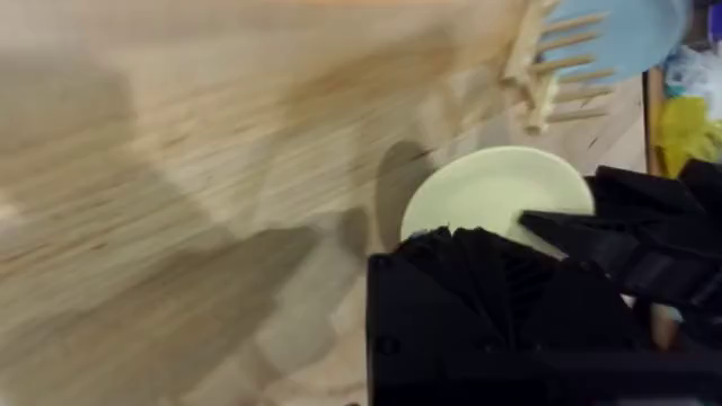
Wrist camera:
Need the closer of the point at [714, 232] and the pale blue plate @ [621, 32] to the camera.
The point at [714, 232]
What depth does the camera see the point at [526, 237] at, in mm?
~251 millimetres
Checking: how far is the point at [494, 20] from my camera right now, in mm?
~358 millimetres
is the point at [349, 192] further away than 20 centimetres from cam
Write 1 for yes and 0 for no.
1
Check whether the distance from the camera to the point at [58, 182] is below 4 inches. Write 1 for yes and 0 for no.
0
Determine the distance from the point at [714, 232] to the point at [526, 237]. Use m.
~0.100 metres
